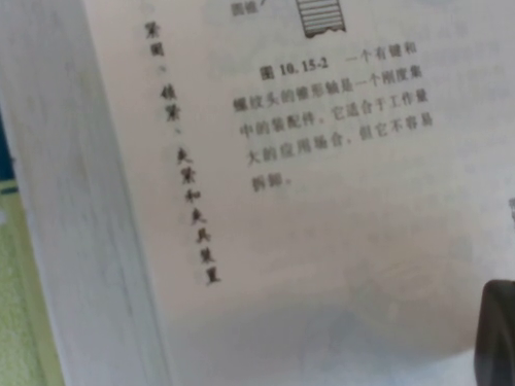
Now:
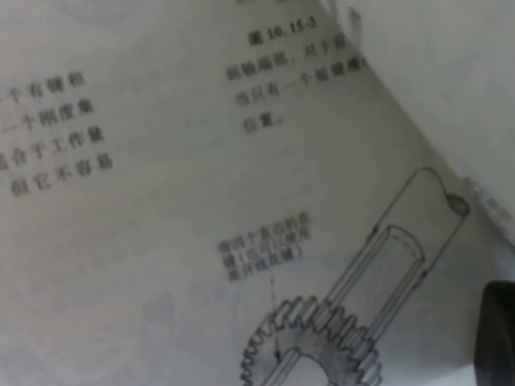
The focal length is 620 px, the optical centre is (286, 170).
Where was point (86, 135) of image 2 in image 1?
[414, 95]
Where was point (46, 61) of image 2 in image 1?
[390, 30]
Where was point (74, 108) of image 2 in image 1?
[407, 72]
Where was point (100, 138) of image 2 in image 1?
[425, 99]
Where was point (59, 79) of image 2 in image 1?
[398, 46]
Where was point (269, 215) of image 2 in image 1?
out of view
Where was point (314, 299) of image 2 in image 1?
out of view
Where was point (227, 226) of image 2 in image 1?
out of view
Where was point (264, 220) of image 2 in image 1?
out of view
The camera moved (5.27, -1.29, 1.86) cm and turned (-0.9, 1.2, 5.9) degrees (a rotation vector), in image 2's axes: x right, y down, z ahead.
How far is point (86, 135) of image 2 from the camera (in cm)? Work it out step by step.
Match in image 1: (414, 95)
Lens distortion: small
Corrected for the turn = (414, 95) rotated by (0.9, -1.2, -5.9) degrees = (392, 73)
Shift in x = 392 − 86 = 306 px
Pixels from centre = 392 − 286 = 106 px
Depth = (focal length × move right − pixels from centre × move ahead) ÷ shift = (620 × 5.27 − 106 × 1.86) ÷ 306 = (3267.4 − 197.16) ÷ 306 = 3070.24 ÷ 306 = 10.0 cm
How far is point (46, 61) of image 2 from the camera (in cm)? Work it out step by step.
Match in image 1: (390, 30)
Lens distortion: small
Corrected for the turn = (390, 30) rotated by (0.9, -1.2, -5.9) degrees = (362, 11)
Shift in x = 362 − 46 = 316 px
Pixels from centre = 362 − 286 = 76 px
Depth = (focal length × move right − pixels from centre × move ahead) ÷ shift = (620 × 5.27 − 76 × 1.86) ÷ 316 = (3267.4 − 141.36) ÷ 316 = 3126.04 ÷ 316 = 9.9 cm
